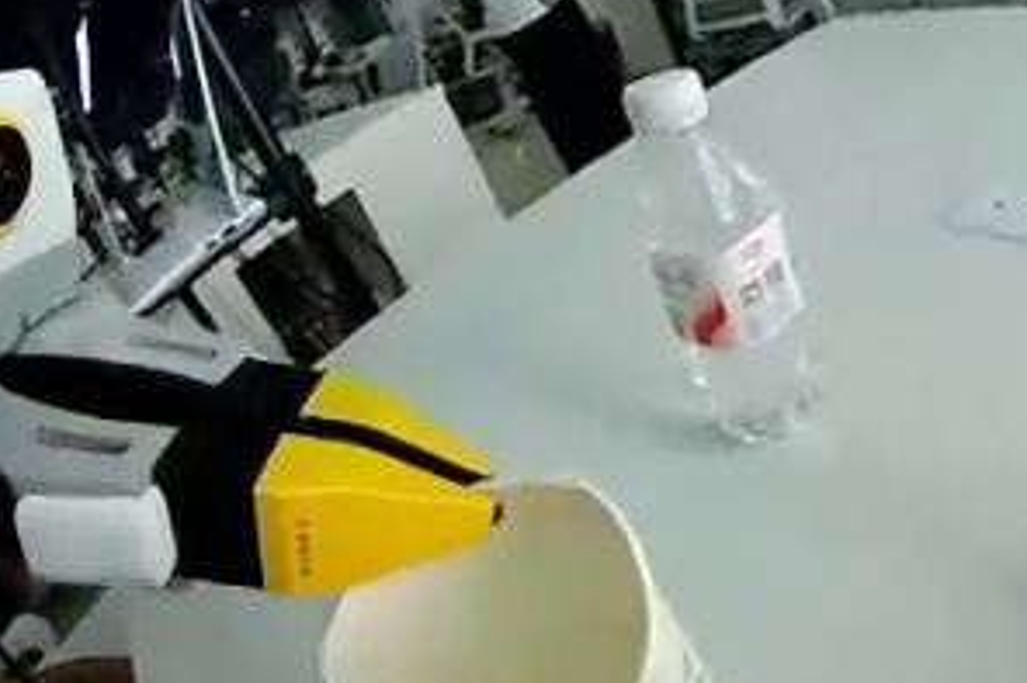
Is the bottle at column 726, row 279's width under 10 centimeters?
Yes
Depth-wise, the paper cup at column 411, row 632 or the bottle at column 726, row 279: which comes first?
The paper cup
